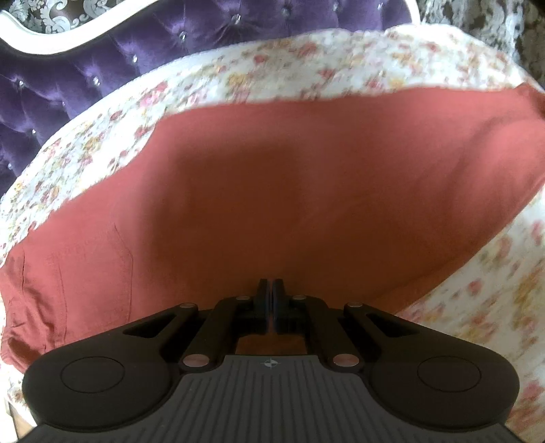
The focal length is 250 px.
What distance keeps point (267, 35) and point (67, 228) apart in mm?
446

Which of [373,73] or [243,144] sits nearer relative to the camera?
[243,144]

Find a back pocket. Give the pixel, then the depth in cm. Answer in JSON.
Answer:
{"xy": [92, 262], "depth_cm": 18.5}

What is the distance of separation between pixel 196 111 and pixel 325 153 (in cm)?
14.4

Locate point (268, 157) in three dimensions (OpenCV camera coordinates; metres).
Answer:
(-0.002, -0.058, 0.200)

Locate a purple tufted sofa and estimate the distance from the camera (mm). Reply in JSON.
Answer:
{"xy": [102, 61], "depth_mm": 338}

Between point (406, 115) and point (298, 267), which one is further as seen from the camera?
point (406, 115)

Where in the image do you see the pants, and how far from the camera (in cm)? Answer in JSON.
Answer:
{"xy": [289, 191], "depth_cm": 18.7}

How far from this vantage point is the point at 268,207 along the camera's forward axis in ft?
0.606

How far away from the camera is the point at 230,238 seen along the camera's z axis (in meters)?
0.181

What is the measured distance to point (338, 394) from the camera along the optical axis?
48 millimetres

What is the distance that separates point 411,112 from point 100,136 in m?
0.421

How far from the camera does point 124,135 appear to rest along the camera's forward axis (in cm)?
29.8

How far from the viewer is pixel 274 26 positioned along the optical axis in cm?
36.1

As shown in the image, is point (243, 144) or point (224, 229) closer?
point (224, 229)

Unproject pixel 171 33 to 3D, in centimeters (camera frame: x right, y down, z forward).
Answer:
(-18.1, -35.8, 33.7)

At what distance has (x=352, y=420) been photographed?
0.131 feet

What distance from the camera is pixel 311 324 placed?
0.081 m

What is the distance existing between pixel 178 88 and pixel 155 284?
305 millimetres

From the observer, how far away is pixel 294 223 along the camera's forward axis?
17.7 cm
